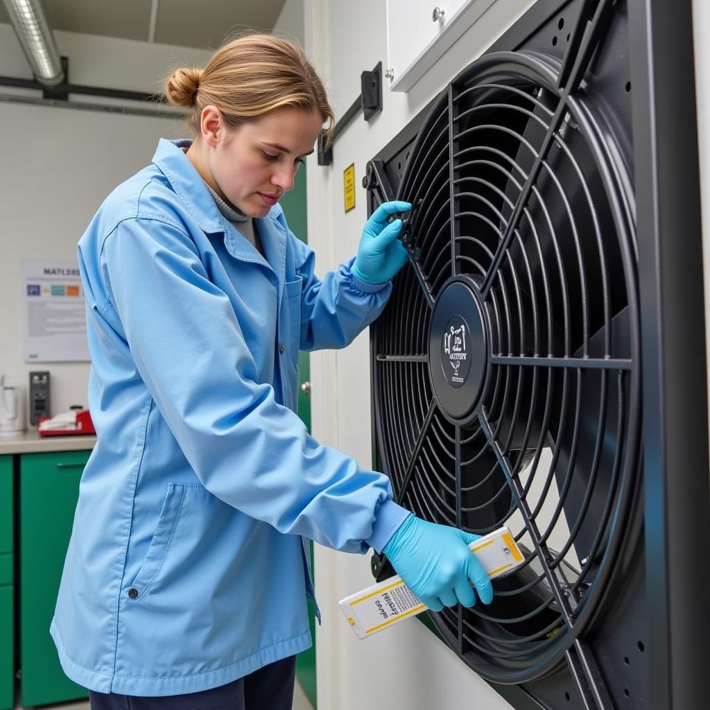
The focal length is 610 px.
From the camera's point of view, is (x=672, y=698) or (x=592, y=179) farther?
(x=592, y=179)

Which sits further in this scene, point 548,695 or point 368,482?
point 368,482

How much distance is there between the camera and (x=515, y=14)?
30.6 inches

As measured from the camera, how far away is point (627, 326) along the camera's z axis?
57 centimetres

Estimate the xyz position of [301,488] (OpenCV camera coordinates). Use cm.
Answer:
(-7, 17, 80)

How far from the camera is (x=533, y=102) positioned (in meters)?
0.65

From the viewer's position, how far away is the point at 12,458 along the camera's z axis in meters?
2.35

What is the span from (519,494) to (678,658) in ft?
0.79

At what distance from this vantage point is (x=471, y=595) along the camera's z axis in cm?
79

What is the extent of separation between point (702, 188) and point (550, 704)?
564mm

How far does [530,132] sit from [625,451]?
1.26 feet

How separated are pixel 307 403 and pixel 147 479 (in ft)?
4.25

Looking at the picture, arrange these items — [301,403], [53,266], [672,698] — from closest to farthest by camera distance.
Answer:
[672,698] → [301,403] → [53,266]

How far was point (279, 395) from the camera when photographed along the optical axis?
1.10m

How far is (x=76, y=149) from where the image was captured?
3.00 m

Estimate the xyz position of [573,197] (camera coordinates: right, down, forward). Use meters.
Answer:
(0.23, -0.17, 0.65)

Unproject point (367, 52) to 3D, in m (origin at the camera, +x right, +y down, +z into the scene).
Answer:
(0.03, -0.73, 1.48)

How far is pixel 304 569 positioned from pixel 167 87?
886 millimetres

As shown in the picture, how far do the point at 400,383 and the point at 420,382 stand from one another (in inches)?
3.3

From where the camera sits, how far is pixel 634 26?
507mm

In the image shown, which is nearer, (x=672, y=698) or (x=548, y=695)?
(x=672, y=698)

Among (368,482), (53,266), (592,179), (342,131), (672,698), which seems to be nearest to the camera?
(672,698)

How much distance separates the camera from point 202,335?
2.74ft
